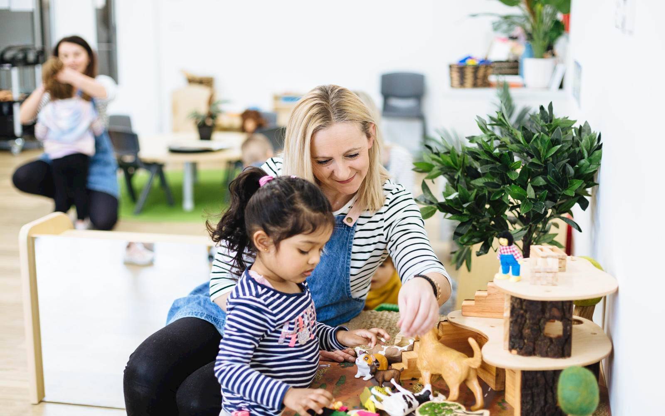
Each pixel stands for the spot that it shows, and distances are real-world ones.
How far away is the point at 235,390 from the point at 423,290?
17.0 inches

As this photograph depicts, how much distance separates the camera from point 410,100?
27.6 ft

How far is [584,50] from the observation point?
2.31 metres

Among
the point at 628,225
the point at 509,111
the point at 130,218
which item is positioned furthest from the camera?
the point at 130,218

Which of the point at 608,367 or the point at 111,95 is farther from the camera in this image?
the point at 111,95

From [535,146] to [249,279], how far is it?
81 cm

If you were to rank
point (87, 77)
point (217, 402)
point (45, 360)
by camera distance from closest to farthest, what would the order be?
1. point (217, 402)
2. point (45, 360)
3. point (87, 77)

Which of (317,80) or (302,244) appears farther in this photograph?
(317,80)

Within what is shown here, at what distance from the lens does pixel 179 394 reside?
5.61 feet

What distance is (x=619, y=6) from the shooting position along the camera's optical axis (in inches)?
58.4

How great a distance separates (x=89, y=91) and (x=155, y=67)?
525 centimetres

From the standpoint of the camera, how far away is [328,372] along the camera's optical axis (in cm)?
154

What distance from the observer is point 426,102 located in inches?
336

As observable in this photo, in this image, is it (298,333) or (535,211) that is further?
(535,211)

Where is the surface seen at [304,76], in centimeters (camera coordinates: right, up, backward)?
(-36, 168, -879)

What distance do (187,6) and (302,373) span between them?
8.27 m

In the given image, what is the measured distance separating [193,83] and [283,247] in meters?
7.82

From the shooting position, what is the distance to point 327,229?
54.0 inches

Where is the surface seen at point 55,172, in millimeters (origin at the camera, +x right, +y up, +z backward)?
(-1639, 208, -4086)

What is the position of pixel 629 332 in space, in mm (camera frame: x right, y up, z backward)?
(533, -224, -1240)

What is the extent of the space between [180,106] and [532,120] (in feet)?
21.7

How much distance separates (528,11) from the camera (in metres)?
3.57

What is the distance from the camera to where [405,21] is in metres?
8.38
